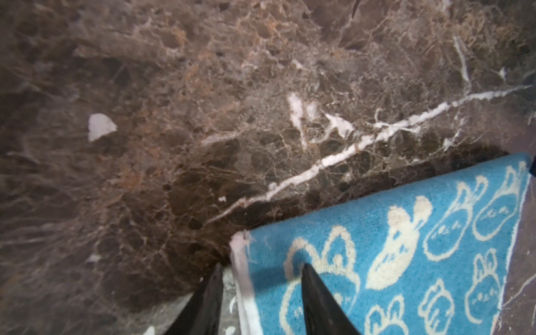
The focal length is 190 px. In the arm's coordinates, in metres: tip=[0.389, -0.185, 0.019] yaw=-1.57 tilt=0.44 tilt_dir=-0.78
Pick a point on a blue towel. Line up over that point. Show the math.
Blue towel: pixel (408, 251)
Spot straight below the gripper: (258, 275)
Gap right in the image ≈ 0.104 m
Gap up in the image ≈ -0.007 m, ignoring height (the point only appears above the landing spot because of the viewpoint)
Image right, in the arm's axes = (cos(yaw), sin(yaw)) = (cos(-1.57), sin(-1.57)) = (0.001, -1.000)
Image up, in the arm's axes = (-sin(yaw), cos(yaw)) = (1.000, 0.001)
Move = gap right · image right + gap up · image up = 0.104 · (0.001, -1.000) + (-0.007) · (1.000, 0.001) = (-0.007, -0.104) m
New position = tip + move = (0.389, -0.185) + (-0.007, -0.104) = (0.382, -0.289) m
Distance to move = √((-0.007)² + (-0.104)²) = 0.104 m
Lined up before the move (within 0.02 m)? 0.104 ≥ 0.02, so no
